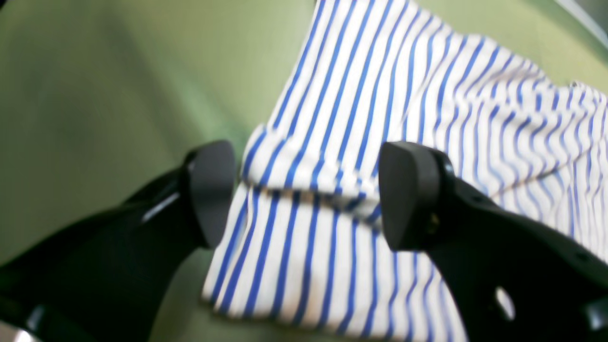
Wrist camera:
[request] In this picture, how far from the camera is pixel (x=149, y=295) in cm?
[reply] 7.0
[request] what is distance of pixel (x=154, y=188) to the camera
In cm, please.
[reply] 7.6
[request] Pixel (x=215, y=165) closer than pixel (x=118, y=37)? (Y/N)
[reply] Y
[request] How much further from the lens than pixel (x=168, y=250) is pixel (x=387, y=122) in cm?
[reply] 17.9
[request] How far from the camera would you say pixel (x=43, y=125) is in cm?
[reply] 18.6
